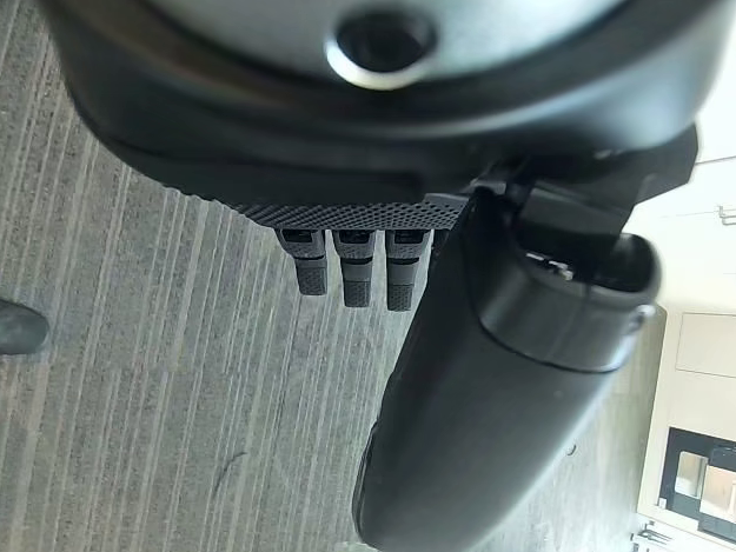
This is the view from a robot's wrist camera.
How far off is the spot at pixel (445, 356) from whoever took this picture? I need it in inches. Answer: It's roughly 2.5in from the lens.
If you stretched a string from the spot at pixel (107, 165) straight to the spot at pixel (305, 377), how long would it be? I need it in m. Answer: I'd say 0.444m.
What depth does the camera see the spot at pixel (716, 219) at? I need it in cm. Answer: Looks like 122.5cm.
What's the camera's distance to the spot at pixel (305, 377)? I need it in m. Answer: That's 0.676m.
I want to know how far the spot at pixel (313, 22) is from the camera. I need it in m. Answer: Roughly 0.049m from the viewpoint.
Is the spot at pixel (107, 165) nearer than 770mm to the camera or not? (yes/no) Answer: yes
